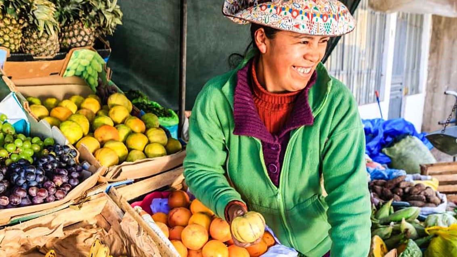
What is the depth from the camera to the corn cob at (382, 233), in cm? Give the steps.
Opposite edges: (371, 232), (392, 232)
Actual size across the view ≈ 16.7 cm
Size in pixels = 392 − 371 = 21 px
Focal length ≈ 400 px
Distance = focal length × actual size ÷ size in pixels = 400 × 16.7 ÷ 21 = 318.1 cm
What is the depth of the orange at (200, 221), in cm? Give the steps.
Opposite edges: (190, 217), (210, 224)
Actual size across the view ≈ 11.2 cm
Size in pixels = √((210 − 190)² + (224 − 217)²) = 21 px
Distance = focal length × actual size ÷ size in pixels = 400 × 11.2 ÷ 21 = 213.3 cm
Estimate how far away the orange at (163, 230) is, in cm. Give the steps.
Opposite edges: (155, 222), (168, 238)
Actual size across the view ≈ 10.8 cm
Size in pixels = √((168 − 155)² + (238 − 222)²) = 21 px
Distance = focal length × actual size ÷ size in pixels = 400 × 10.8 ÷ 21 = 205.7 cm
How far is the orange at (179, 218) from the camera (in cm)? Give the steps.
Opposite edges: (168, 215), (191, 215)
Actual size across the view ≈ 12.7 cm
Size in pixels = 191 − 168 = 23 px
Distance = focal length × actual size ÷ size in pixels = 400 × 12.7 ÷ 23 = 220.9 cm
